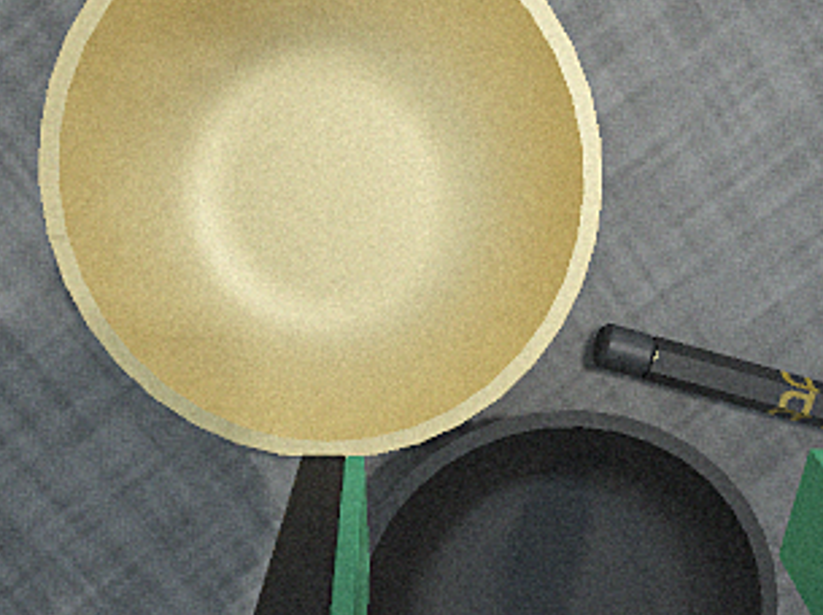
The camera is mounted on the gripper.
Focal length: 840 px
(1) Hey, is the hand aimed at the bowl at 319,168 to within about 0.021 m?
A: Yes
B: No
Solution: B: No
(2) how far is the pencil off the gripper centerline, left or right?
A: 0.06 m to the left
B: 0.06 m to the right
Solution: B: 0.06 m to the right
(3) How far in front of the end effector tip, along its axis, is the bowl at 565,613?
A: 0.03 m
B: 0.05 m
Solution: B: 0.05 m
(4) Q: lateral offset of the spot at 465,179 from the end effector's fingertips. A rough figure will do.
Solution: 0.01 m to the left
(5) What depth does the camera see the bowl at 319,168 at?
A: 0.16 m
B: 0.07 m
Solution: A: 0.16 m
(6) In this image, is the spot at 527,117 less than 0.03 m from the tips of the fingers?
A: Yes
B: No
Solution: B: No
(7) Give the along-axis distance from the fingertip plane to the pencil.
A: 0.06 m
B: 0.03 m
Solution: A: 0.06 m
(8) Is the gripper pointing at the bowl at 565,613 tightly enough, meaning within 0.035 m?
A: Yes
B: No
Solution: B: No
